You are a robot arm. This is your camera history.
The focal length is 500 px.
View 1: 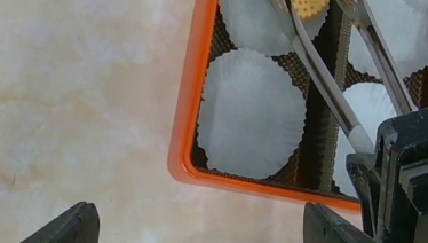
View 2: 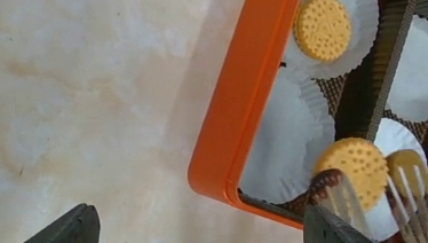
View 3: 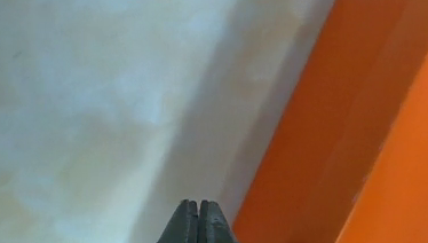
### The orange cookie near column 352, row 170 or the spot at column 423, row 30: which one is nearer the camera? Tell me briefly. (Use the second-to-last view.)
The closer one is the orange cookie near column 352, row 170.

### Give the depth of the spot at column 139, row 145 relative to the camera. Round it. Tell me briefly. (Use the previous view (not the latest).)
It's 32 centimetres away.

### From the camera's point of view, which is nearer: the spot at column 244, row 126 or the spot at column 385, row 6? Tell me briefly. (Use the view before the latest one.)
That would be the spot at column 244, row 126.

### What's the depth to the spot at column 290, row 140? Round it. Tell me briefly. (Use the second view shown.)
I'd estimate 37 centimetres.

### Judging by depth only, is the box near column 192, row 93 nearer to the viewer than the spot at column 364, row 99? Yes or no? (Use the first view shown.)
Yes

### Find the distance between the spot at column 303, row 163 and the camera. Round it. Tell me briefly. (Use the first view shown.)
Roughly 38 centimetres.

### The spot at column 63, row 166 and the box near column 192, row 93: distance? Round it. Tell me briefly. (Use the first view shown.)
The distance is about 11 centimetres.

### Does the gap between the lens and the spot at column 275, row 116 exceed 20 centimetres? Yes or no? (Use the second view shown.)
Yes

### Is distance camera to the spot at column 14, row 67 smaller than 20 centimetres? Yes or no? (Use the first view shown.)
No

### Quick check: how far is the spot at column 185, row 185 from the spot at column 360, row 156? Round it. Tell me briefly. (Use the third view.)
~7 centimetres

